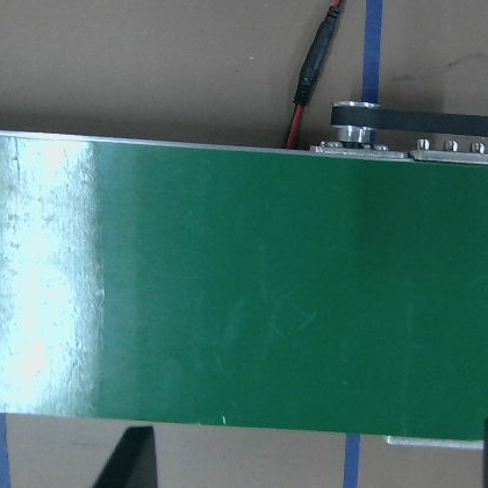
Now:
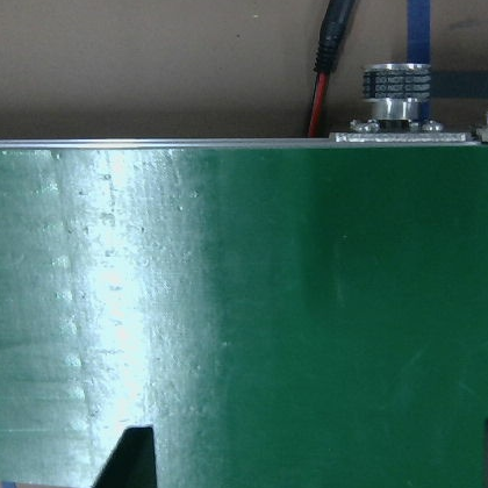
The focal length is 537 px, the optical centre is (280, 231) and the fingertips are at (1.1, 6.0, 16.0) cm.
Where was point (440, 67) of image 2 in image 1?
[386, 107]
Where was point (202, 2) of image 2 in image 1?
[211, 43]
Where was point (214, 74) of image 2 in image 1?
[215, 98]
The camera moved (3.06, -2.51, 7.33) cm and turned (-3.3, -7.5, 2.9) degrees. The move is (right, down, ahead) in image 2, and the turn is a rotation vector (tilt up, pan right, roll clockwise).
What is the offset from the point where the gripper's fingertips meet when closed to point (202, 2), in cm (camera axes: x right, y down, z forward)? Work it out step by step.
In image 1: (211, 43)
Lens distortion: small
With the camera's turn undone = (211, 43) rotated by (3.3, 7.5, -2.9) degrees = (271, 12)
Shift in x = 271 - 202 = 69 px
Pixels from centre = 271 - 280 = -9 px
Depth = (focal length × move right - pixels from centre × move ahead) / shift = (537 × 3.06 - (-9) × 7.33) / 69 = (1643.22 - (-65.97)) / 69 = 1709.19 / 69 = 24.8 cm
Right of the camera = (x - centre x) × depth / focal length = (202 - 280) × 24.8 / 537 = -3.6 cm
Down from the camera = (y - centre y) × depth / focal length = (2 - 231) × 24.8 / 537 = -10.6 cm
From the fingertips = (right, down, depth) - fingertips = (-3.6, -10.6, 24.8) - (1.1, 6.0, 16.0) = (-4.7, -16.6, 8.8) cm
Between the fingers? no
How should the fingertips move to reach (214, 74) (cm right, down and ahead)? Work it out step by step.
In image 1: (215, 98)
Lens distortion: small
With the camera's turn undone = (215, 98) rotated by (3.3, 7.5, -2.9) degrees = (278, 68)
Shift in x = 278 - 214 = 64 px
Pixels from centre = 278 - 280 = -2 px
Depth = (focal length × move right - pixels from centre × move ahead) / shift = (537 × 3.06 - (-2) × 7.33) / 64 = (1643.22 - (-14.66)) / 64 = 1657.88 / 64 = 25.9 cm
Right of the camera = (x - centre x) × depth / focal length = (214 - 280) × 25.9 / 537 = -3.2 cm
Down from the camera = (y - centre y) × depth / focal length = (74 - 231) × 25.9 / 537 = -7.6 cm
From the fingertips = (right, down, depth) - fingertips = (-3.2, -7.6, 25.9) - (1.1, 6.0, 16.0) = (-4.3, -13.6, 9.9) cm
Between the fingers? no
